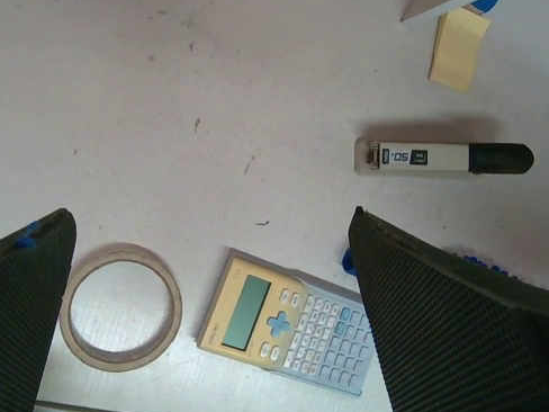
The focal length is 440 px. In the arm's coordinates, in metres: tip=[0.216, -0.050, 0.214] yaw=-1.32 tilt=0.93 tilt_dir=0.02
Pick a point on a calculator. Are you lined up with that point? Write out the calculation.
Calculator: at (287, 324)
Spot straight below the gripper: (132, 193)
Error right in the image ≈ 0.126 m
Error up in the image ≈ -0.110 m
Image right, in the arm's axes = (cos(yaw), sin(yaw)) = (cos(-1.32), sin(-1.32)) = (0.248, -0.969)
Image up, in the arm's axes = (-sin(yaw), cos(yaw)) = (0.969, 0.248)
Move = error right × image right + error up × image up = 0.126 × (0.248, -0.969) + (-0.110) × (0.969, 0.248) = (-0.075, -0.149) m
New position = tip + move = (0.216, -0.050) + (-0.075, -0.149) = (0.141, -0.199) m
Length of the move = √((-0.075)² + (-0.149)²) = 0.167 m
Lined up (within 0.02 m)? 0.167 ≥ 0.02, so no
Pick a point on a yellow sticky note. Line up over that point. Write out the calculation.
Yellow sticky note: at (461, 28)
Spot straight below the gripper: (132, 193)
Error right in the image ≈ 0.313 m
Error up in the image ≈ 0.157 m
Image right, in the arm's axes = (cos(yaw), sin(yaw)) = (cos(-1.32), sin(-1.32)) = (0.248, -0.969)
Image up, in the arm's axes = (-sin(yaw), cos(yaw)) = (0.969, 0.248)
Move = error right × image right + error up × image up = 0.313 × (0.248, -0.969) + 0.157 × (0.969, 0.248) = (0.230, -0.264) m
New position = tip + move = (0.216, -0.050) + (0.230, -0.264) = (0.446, -0.314) m
Length of the move = √(0.230² + (-0.264)²) = 0.350 m
Already lined up (within 0.02 m)? 0.350 ≥ 0.02, so no
